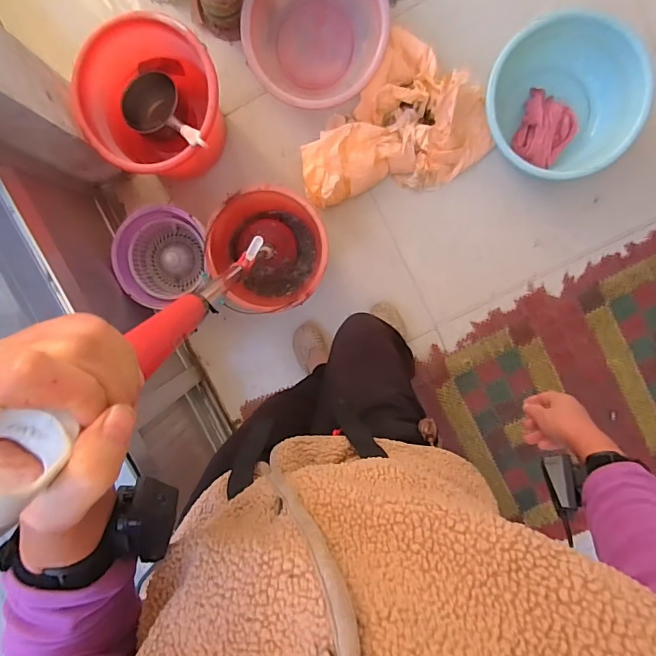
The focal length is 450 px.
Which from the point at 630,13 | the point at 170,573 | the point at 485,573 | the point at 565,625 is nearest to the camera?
the point at 565,625

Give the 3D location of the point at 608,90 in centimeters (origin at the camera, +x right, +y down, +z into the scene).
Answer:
(70.8, -60.5, 122.8)

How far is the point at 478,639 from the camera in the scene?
198 mm

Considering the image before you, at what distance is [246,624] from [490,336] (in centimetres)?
126.0

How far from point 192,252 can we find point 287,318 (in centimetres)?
34.9

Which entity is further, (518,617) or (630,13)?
(630,13)

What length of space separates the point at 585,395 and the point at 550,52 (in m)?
0.95

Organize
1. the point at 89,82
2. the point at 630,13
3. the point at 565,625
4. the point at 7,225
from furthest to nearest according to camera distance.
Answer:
the point at 630,13, the point at 89,82, the point at 7,225, the point at 565,625

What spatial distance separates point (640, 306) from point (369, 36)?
1081 millimetres

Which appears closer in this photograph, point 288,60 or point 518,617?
point 518,617

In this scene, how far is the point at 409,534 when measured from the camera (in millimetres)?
254

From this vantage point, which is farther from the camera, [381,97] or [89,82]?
[381,97]

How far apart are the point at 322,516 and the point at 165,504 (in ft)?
0.34

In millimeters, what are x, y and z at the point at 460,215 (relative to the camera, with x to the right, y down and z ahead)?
(379, -325, 1355)

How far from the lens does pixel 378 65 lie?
1.23m

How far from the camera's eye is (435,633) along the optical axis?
0.20m

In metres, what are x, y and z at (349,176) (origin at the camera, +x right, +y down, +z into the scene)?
(0.053, -0.410, 1.238)

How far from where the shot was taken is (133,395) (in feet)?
0.69

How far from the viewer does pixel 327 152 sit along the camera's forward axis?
47.69 inches

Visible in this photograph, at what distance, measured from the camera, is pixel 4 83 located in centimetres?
77.6

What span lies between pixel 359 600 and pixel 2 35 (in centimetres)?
117.7

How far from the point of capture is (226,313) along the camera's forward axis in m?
1.37

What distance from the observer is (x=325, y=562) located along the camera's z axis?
0.731 ft
